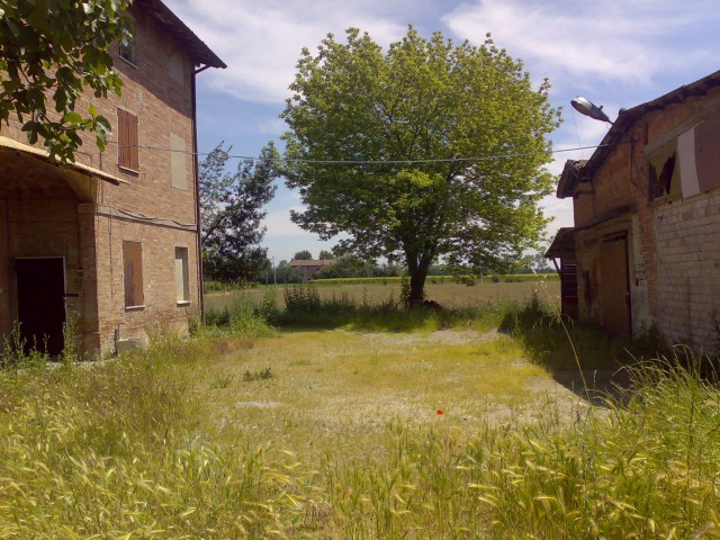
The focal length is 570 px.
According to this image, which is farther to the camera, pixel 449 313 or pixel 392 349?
pixel 449 313

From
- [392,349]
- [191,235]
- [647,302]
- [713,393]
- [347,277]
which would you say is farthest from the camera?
[347,277]

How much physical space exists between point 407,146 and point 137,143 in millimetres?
10407

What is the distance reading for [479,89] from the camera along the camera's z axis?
67.4 ft

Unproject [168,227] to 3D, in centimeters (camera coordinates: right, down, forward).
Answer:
(-524, -115, 1549)

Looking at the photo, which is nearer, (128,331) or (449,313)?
(128,331)

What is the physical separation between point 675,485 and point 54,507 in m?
3.24

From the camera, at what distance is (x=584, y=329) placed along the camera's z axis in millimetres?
14109

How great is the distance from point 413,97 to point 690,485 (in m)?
19.3

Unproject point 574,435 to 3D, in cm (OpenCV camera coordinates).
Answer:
(136, 105, 359)

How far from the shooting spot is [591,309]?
49.8 ft

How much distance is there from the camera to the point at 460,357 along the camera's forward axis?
39.3 feet

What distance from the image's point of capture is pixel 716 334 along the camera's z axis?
8.53 m

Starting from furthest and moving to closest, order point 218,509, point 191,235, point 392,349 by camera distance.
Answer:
point 191,235
point 392,349
point 218,509

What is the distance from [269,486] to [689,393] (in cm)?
291

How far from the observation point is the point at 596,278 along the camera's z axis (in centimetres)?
1459

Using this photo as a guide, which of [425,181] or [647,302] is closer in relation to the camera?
[647,302]

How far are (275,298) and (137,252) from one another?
313 inches

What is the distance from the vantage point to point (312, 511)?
134 inches

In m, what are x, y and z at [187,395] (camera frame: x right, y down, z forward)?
(-2.09, 1.52, 6.86)

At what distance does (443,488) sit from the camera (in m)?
3.31

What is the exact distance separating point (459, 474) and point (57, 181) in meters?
10.6

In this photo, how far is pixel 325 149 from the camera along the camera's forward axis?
21.3 meters
